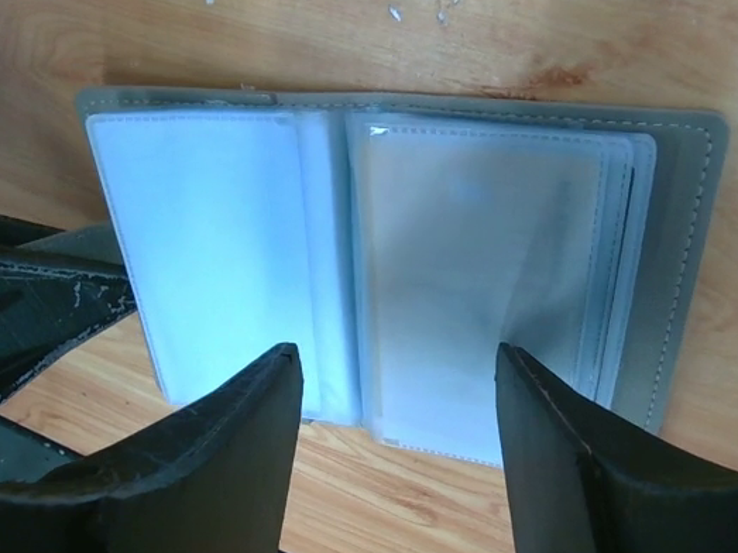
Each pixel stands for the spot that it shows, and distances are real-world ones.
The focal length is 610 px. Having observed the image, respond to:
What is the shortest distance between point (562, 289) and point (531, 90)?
4.5 centimetres

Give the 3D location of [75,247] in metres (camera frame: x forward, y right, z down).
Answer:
(0.182, -0.086, -0.008)

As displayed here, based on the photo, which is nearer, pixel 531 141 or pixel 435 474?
pixel 531 141

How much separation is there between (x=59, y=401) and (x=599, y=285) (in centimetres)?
22.8

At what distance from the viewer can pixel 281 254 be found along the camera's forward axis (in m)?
0.153

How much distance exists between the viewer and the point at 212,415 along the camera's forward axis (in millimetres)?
97

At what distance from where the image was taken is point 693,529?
46 mm

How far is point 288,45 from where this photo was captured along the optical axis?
0.149 meters

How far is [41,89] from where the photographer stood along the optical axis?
7.30 inches

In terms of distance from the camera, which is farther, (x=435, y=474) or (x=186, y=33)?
(x=435, y=474)

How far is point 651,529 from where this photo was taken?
2.12 inches

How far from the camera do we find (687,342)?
0.142 meters

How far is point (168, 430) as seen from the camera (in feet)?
0.300

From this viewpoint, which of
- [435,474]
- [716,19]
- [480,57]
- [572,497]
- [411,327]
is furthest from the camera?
[435,474]

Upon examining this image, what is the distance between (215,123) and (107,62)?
0.053 m

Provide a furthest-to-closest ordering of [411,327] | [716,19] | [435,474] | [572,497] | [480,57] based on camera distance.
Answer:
[435,474], [411,327], [480,57], [716,19], [572,497]

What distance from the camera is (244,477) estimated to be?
0.095 metres

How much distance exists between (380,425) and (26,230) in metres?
0.117

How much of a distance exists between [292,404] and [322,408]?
3.9 centimetres

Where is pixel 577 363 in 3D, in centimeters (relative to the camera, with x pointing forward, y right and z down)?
(14.4, 5.1, 2.1)

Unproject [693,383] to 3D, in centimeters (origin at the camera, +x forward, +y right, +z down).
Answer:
(14.6, 8.1, 2.7)

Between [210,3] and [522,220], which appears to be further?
[210,3]

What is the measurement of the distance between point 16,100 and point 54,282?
6.4 centimetres
